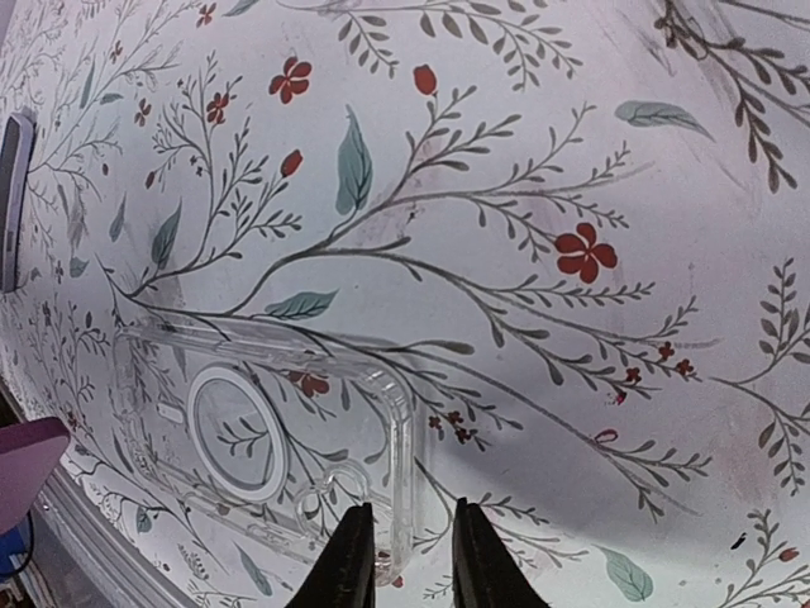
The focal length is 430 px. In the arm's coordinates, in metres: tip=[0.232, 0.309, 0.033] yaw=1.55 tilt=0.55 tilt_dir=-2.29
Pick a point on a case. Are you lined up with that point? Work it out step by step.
Case: at (242, 432)
Spot straight below the gripper: (449, 476)
Error right in the image ≈ -0.082 m
Error up in the image ≈ -0.002 m
Image right, in the arm's axes = (cos(yaw), sin(yaw)) = (cos(1.55), sin(1.55)) = (0.021, 1.000)
Image up, in the arm's axes = (-sin(yaw), cos(yaw)) = (-1.000, 0.021)
Move = error right × image right + error up × image up = -0.082 × (0.021, 1.000) + (-0.002) × (-1.000, 0.021) = (0.000, -0.082) m
Target = tip + move = (0.232, 0.309) + (0.000, -0.082) = (0.232, 0.227) m
Distance to move = √(0.000² + (-0.082)²) = 0.082 m
Lined up (within 0.02 m)? 0.082 ≥ 0.02, so no
